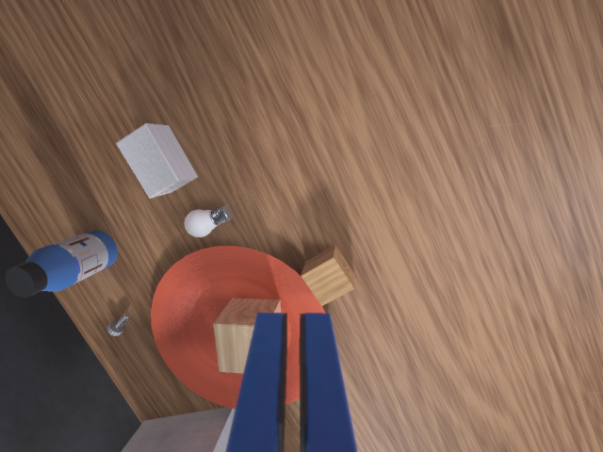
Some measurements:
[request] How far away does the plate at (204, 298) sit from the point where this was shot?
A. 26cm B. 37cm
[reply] B.
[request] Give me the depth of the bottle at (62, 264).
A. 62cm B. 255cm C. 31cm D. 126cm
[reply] C.
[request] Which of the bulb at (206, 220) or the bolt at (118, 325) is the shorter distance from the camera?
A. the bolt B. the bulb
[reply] B.
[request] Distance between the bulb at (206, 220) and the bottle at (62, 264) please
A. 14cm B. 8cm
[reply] A.
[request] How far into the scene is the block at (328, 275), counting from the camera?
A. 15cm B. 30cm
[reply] B.
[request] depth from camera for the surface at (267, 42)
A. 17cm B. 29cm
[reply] B.
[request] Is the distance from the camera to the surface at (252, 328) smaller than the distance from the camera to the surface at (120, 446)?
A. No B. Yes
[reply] B.
